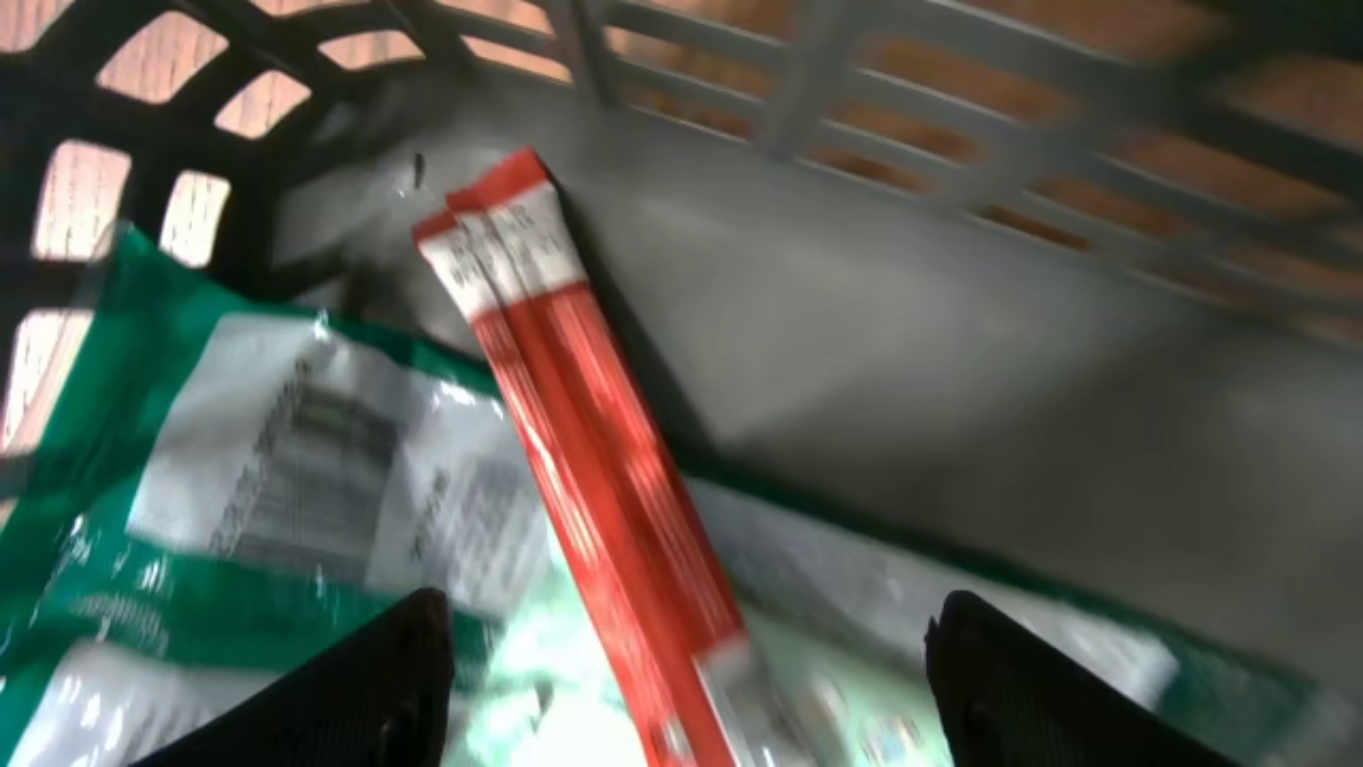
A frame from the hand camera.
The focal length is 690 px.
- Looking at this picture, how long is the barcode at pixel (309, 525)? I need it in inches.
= 1.5
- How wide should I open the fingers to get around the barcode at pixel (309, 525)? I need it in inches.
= 1.0
